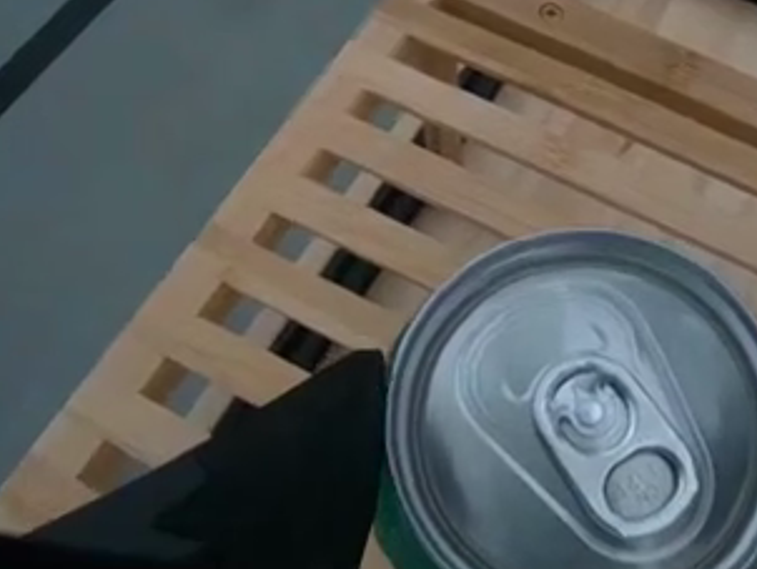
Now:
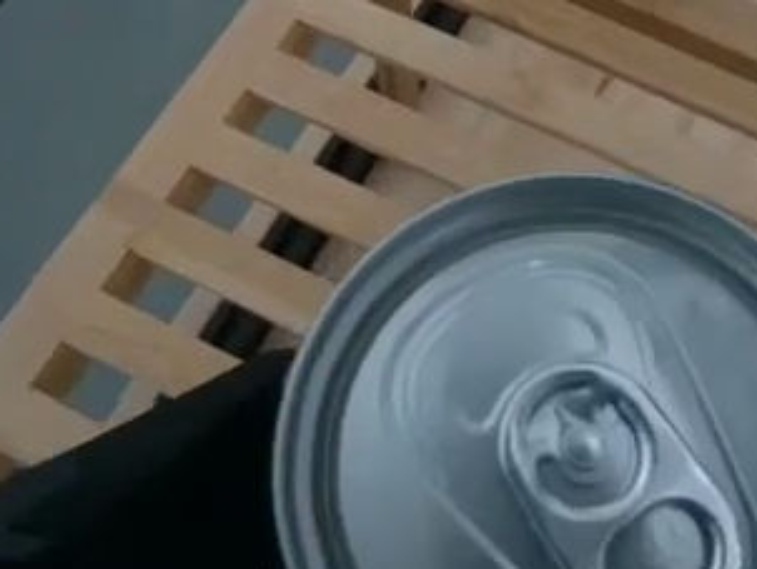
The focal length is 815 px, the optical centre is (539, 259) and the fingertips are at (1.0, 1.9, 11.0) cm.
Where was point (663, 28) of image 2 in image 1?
[678, 101]
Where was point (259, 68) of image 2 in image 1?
[333, 131]
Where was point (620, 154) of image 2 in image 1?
[638, 208]
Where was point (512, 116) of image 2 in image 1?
[545, 173]
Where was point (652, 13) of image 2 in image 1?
[670, 88]
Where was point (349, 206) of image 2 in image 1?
[402, 246]
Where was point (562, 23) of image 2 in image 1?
[590, 94]
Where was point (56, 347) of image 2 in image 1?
[161, 361]
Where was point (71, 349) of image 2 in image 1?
[173, 363]
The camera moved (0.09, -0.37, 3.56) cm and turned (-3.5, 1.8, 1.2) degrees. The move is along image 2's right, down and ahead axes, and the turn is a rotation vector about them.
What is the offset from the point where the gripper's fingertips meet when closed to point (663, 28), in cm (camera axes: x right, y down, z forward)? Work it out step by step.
In image 1: (678, 101)
Lens distortion: small
Without the rotation = (678, 101) rotated by (3.5, -1.8, -1.2) degrees = (650, 47)
Parallax in y = 47 − 28 = 19 px
Pixels from centre = 47 − 259 = -212 px
Depth = (focal length × move down − pixels from centre × move ahead) ÷ parallax = (815 × (-0.37) − (-212) × 3.56) ÷ 19 = (-301.55 − (-754.72)) ÷ 19 = 453.17 ÷ 19 = 23.9 cm
Right of the camera = (x − centre x) × depth ÷ focal length = (663 − 539) × 23.9 ÷ 815 = 3.6 cm
Down from the camera = (y − centre y) × depth ÷ focal length = (28 − 259) × 23.9 ÷ 815 = -6.8 cm
Offset = (right, down, depth) − fingertips = (3.6, -6.8, 23.9) − (1.0, 1.9, 11.0) = (2.6, -8.7, 12.9) cm
Between the fingers? no
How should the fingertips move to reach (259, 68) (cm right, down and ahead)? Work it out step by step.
In image 1: (333, 131)
Lens distortion: small
Without the rotation = (333, 131) rotated by (3.5, -1.8, -1.2) degrees = (300, 83)
Parallax in x = 300 − 259 = 41 px
Pixels from centre = 300 − 539 = -239 px
Depth = (focal length × move right − pixels from centre × move ahead) ÷ parallax = (815 × 0.09 − (-239) × 3.56) ÷ 41 = (73.35 − (-850.84)) ÷ 41 = 924.19 ÷ 41 = 22.5 cm
Right of the camera = (x − centre x) × depth ÷ focal length = (259 − 539) × 22.5 ÷ 815 = -7.7 cm
Down from the camera = (y − centre y) × depth ÷ focal length = (68 − 259) × 22.5 ÷ 815 = -5.3 cm
Offset = (right, down, depth) − fingertips = (-7.7, -5.3, 22.5) − (1.0, 1.9, 11.0) = (-8.7, -7.2, 11.5) cm
Between the fingers? no
